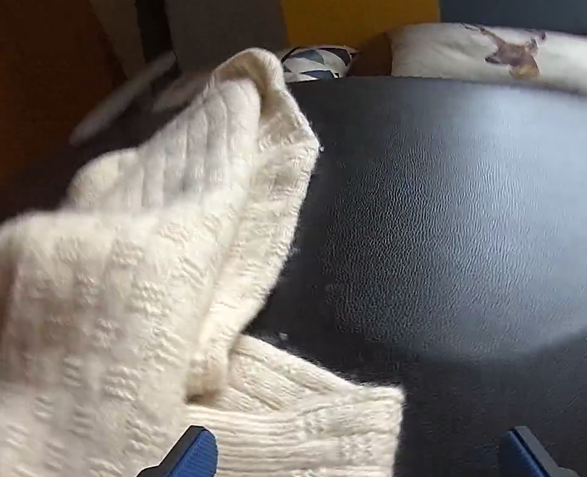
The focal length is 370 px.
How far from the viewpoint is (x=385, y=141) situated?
35.1 centimetres

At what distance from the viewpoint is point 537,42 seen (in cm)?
59.3

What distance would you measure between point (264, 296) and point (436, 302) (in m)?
0.114

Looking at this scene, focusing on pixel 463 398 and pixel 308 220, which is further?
pixel 308 220

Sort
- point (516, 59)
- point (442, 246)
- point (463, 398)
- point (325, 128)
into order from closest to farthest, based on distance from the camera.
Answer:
1. point (463, 398)
2. point (442, 246)
3. point (325, 128)
4. point (516, 59)

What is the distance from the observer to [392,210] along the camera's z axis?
0.927 ft

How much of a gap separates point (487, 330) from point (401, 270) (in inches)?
2.78

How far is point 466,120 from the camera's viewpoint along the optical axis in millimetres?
351

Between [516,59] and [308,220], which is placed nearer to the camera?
[308,220]

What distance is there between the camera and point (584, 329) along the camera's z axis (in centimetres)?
17.3

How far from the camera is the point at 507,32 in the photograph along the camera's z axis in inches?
25.64

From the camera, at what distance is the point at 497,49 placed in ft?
1.990

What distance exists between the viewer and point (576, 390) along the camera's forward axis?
5.98 inches

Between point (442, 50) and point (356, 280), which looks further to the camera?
point (442, 50)

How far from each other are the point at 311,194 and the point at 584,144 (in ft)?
0.915

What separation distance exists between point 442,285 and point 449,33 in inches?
27.90

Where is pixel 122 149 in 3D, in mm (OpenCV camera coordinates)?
(-286, -160, 569)

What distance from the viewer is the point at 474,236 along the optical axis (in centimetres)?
24.6

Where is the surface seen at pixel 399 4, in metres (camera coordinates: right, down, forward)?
(0.220, -0.589, 0.762)

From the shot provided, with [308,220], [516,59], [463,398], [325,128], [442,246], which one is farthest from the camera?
[516,59]

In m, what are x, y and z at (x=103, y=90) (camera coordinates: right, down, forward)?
(-0.838, -0.687, 1.403)

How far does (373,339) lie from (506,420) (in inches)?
3.61

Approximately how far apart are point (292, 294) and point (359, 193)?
0.107 metres
